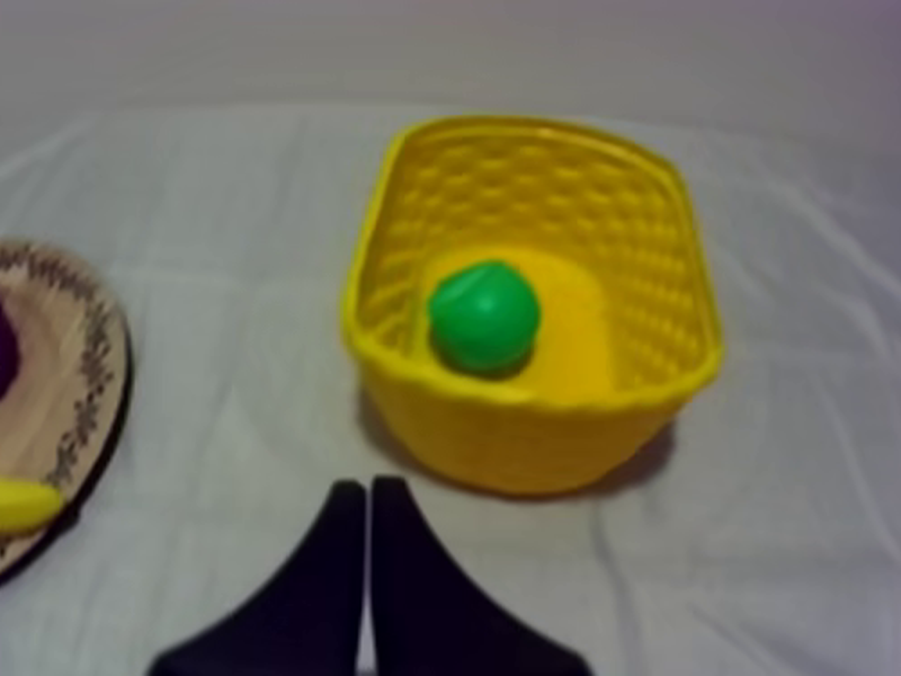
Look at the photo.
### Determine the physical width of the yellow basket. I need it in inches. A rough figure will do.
7 inches

